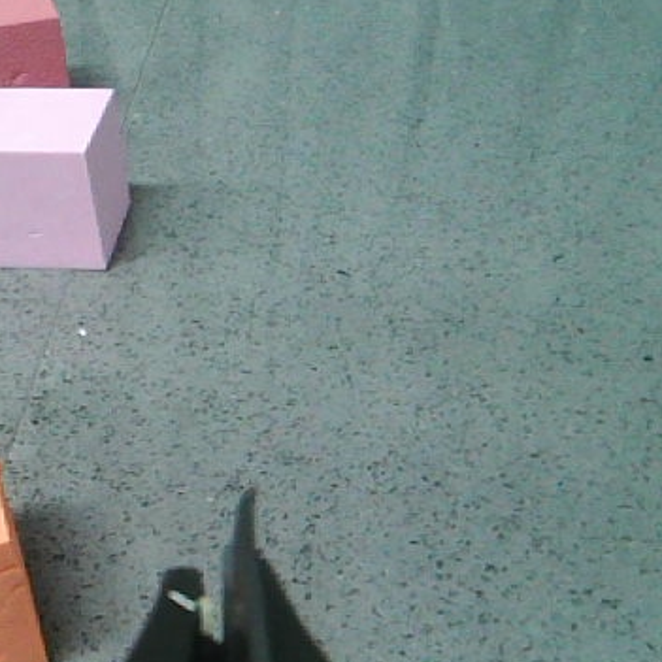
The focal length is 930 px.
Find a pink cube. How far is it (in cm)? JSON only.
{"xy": [34, 157], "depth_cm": 38.9}
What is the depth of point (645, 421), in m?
0.335
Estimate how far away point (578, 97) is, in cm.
52.9
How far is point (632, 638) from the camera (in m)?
0.270
